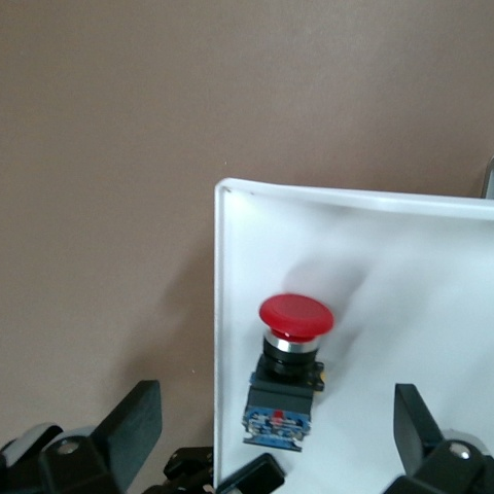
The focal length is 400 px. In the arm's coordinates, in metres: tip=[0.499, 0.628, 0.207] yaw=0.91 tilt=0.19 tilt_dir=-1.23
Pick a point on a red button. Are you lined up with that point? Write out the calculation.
Red button: pixel (296, 318)
Spot straight below the gripper: (295, 338)
Offset right in the picture ≈ 0.000 m
Offset up in the picture ≈ 0.009 m
Picture right, in the arm's axes = (cos(yaw), sin(yaw)) = (cos(0.91), sin(0.91)) = (0.614, 0.790)
Picture up, in the arm's axes = (-sin(yaw), cos(yaw)) = (-0.790, 0.614)
Move = offset right * picture right + offset up * picture up = 0.000 * (0.614, 0.790) + 0.009 * (-0.790, 0.614) = (-0.007, 0.006) m
New position = tip + move = (0.499, 0.628) + (-0.007, 0.006) = (0.492, 0.634) m
Length of the move = sqrt((-0.007)^2 + 0.006^2) = 0.009 m
Lined up (within 0.02 m)? 0.009 < 0.02, so yes
